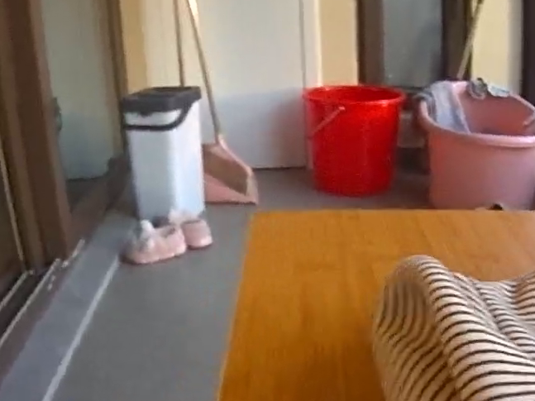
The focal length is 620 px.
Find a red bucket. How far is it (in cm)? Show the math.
Location: (351, 121)
Endpoints: (309, 140), (396, 140)
Apparent size = 396 − 309 = 87 px
Actual size ≈ 28.4 cm
Depth = focal length × actual size ÷ apparent size = 620 × 28.4 ÷ 87 = 202.4 cm
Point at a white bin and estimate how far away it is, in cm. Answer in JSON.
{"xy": [163, 118], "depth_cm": 164.6}
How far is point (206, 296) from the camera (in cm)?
142.4
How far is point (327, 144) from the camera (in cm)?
192.5
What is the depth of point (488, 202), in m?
1.644
